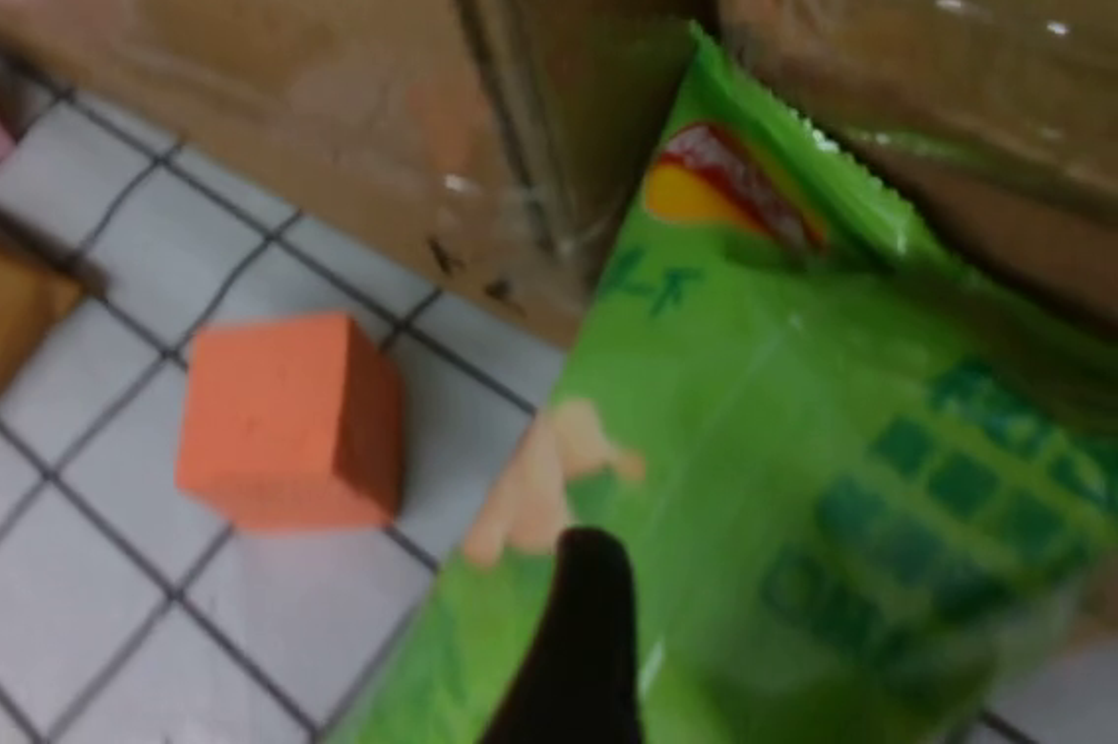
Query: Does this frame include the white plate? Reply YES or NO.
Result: NO.
